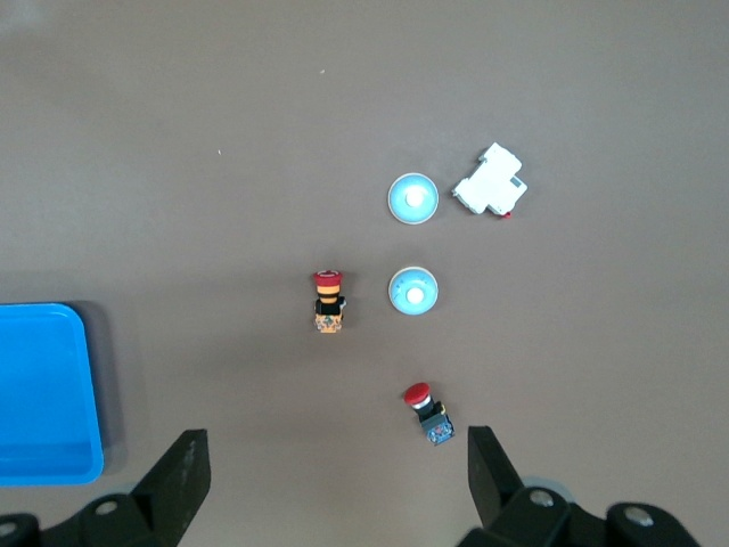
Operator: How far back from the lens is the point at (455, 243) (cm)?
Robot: approximately 57.3 centimeters
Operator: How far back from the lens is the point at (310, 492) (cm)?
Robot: approximately 64.1 centimeters
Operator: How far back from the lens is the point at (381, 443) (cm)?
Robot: approximately 62.3 centimeters
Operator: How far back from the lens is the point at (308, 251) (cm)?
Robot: approximately 58.6 centimeters
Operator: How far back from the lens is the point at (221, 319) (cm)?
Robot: approximately 60.7 centimeters
